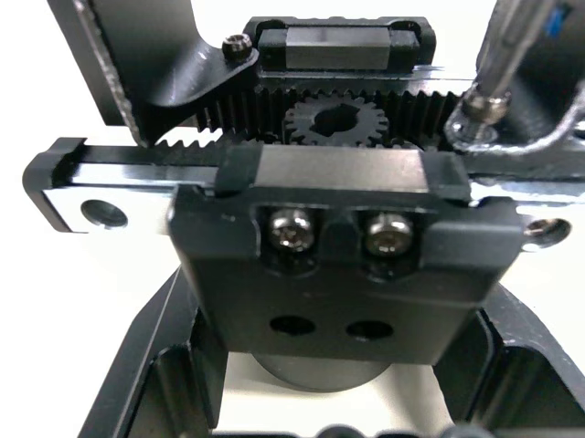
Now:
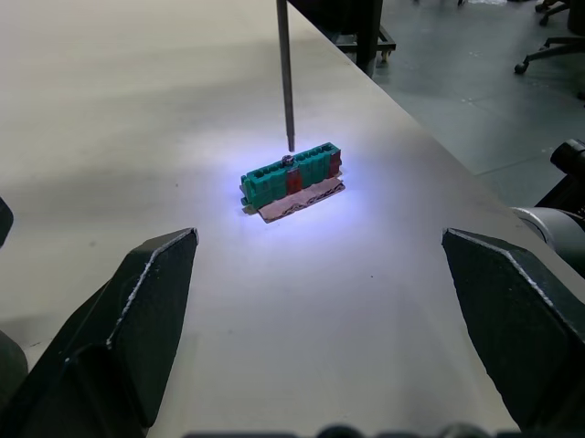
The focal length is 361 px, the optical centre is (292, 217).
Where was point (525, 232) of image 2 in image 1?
out of view
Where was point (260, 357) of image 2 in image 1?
out of view
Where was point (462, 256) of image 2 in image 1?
on the gripper
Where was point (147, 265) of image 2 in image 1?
on the gripper
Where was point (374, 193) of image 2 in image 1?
out of view
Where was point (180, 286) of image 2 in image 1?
on the gripper
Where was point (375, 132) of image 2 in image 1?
out of view
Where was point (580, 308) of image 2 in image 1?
on the gripper
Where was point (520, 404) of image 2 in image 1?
on the gripper
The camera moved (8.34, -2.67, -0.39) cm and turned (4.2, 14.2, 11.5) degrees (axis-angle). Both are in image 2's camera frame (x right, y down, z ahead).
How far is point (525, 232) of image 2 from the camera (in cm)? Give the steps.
Match in image 1: out of view, so can't triangulate
Estimated depth ≈ 14.0 cm
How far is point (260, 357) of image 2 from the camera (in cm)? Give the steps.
Match in image 1: out of view, so can't triangulate
Estimated depth ≈ 10.8 cm
